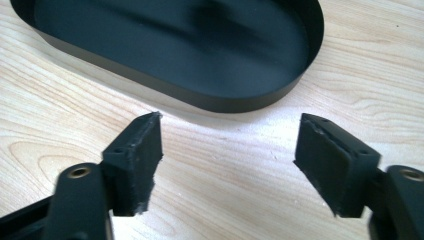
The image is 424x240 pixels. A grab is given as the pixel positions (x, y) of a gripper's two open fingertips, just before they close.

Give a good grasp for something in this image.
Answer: [[148, 101], [158, 72]]

